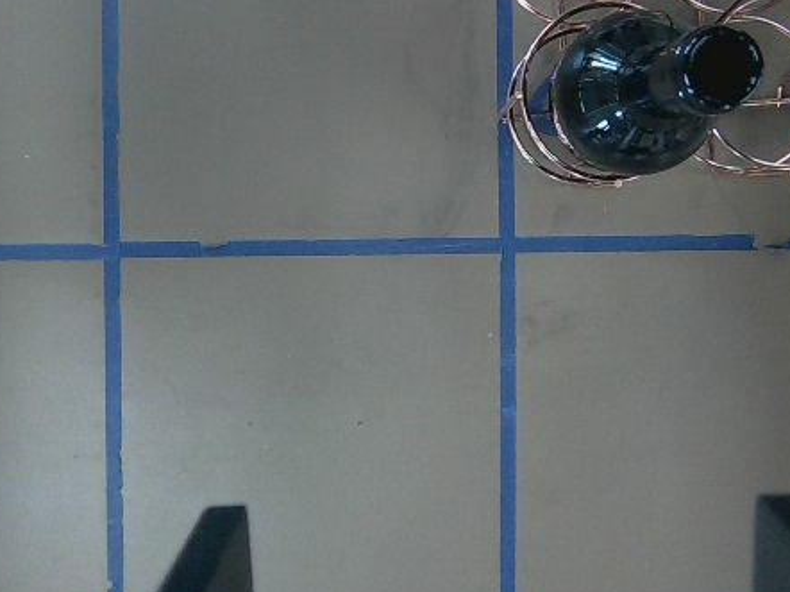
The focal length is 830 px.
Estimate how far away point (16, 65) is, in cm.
50.8
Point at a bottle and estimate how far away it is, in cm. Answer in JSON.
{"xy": [642, 84], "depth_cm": 31.4}
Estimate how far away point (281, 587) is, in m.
0.516
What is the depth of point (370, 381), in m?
0.515
